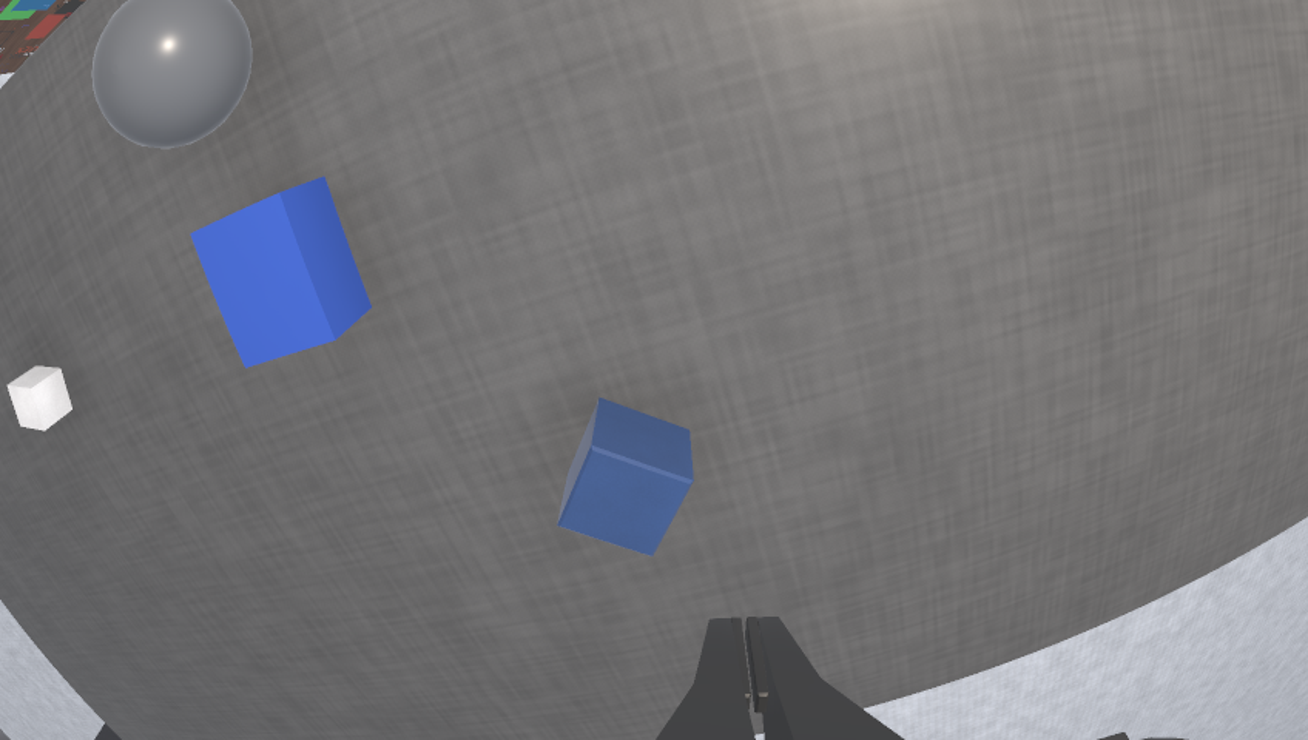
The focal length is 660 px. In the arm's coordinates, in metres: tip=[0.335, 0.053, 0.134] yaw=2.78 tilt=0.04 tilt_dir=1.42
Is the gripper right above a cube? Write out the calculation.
Cube: pixel (627, 478)
Spot straight below the gripper: (701, 343)
Gap right in the picture ~ -0.031 m
Gap up in the picture ~ -0.037 m
Picture right, in the arm's axes = (cos(yaw), sin(yaw)) = (cos(2.78), sin(2.78)) = (-0.935, 0.354)
Picture up, in the arm's axes = (-sin(yaw), cos(yaw)) = (-0.354, -0.935)
Move = gap right * picture right + gap up * picture up = -0.031 * (-0.935, 0.354) + (-0.037) * (-0.354, -0.935) = (0.042, 0.024) m
Goal = tip + move = (0.335, 0.053) + (0.042, 0.024) = (0.377, 0.077) m
Distance to move = sqrt(0.042**2 + 0.024**2) = 0.048 m
Lined up (within 0.02 m)? 0.048 >= 0.02, so no
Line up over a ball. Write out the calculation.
Ball: pixel (171, 70)
Spot straight below the gripper: (701, 343)
Gap right in the picture ~ -0.181 m
Gap up in the picture ~ 0.130 m
Picture right, in the arm's axes = (cos(yaw), sin(yaw)) = (cos(2.78), sin(2.78)) = (-0.935, 0.354)
Picture up, in the arm's axes = (-sin(yaw), cos(yaw)) = (-0.354, -0.935)
Move = gap right * picture right + gap up * picture up = -0.181 * (-0.935, 0.354) + 0.130 * (-0.354, -0.935) = (0.123, -0.186) m
Goal = tip + move = (0.335, 0.053) + (0.123, -0.186) = (0.458, -0.133) m
Distance to move = sqrt(0.123**2 + (-0.186)**2) = 0.223 m
Lined up before moving (within 0.02 m)? 0.223 >= 0.02, so no
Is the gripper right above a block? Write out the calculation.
Block: pixel (283, 273)
Spot straight below the gripper: (701, 343)
Gap right in the picture ~ -0.158 m
Gap up in the picture ~ 0.048 m
Picture right, in the arm's axes = (cos(yaw), sin(yaw)) = (cos(2.78), sin(2.78)) = (-0.935, 0.354)
Picture up, in the arm's axes = (-sin(yaw), cos(yaw)) = (-0.354, -0.935)
Move = gap right * picture right + gap up * picture up = -0.158 * (-0.935, 0.354) + 0.048 * (-0.354, -0.935) = (0.131, -0.101) m
Goal = tip + move = (0.335, 0.053) + (0.131, -0.101) = (0.466, -0.048) m
Distance to move = sqrt(0.131**2 + (-0.101)**2) = 0.165 m
Lined up (within 0.02 m)? 0.165 >= 0.02, so no
